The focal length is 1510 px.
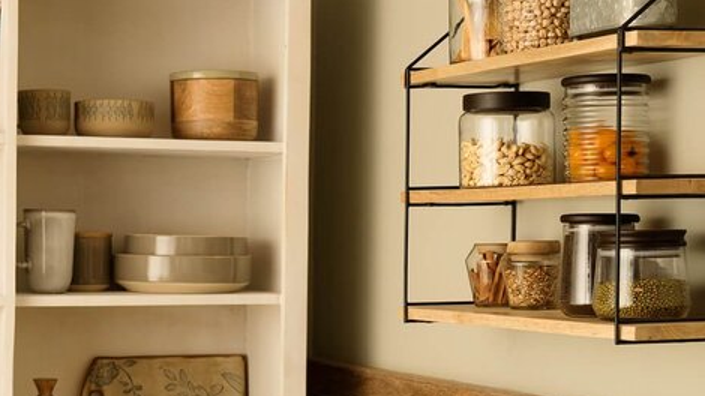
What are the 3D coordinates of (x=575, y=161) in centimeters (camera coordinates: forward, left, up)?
(205, -29, 5)

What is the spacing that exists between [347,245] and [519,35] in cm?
100

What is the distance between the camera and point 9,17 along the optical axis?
260 centimetres

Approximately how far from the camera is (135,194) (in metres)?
2.98

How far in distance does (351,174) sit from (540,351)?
2.46 ft

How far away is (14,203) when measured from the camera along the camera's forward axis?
102 inches

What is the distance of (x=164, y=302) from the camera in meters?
2.70

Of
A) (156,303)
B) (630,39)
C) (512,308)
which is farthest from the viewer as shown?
(156,303)

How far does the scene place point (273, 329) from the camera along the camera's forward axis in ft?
9.42

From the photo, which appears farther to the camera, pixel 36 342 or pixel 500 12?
pixel 36 342

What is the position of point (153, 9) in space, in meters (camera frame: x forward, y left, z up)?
(3.00, 0.39, 0.37)

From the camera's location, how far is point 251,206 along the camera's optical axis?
3.04 metres

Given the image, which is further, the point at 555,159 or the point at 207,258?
the point at 207,258

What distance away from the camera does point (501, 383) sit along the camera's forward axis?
247 cm

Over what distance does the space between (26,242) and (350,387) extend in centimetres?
70

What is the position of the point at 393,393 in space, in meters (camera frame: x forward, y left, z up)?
(2.77, -0.08, -0.36)

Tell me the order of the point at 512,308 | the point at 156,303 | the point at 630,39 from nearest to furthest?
the point at 630,39 → the point at 512,308 → the point at 156,303

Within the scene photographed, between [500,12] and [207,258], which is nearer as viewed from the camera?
[500,12]

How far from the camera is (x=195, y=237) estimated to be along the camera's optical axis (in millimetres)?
2747

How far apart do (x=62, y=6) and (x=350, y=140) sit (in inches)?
24.4

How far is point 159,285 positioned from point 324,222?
1.64 ft

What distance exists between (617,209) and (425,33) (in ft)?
3.07

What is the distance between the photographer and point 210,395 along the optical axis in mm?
2993
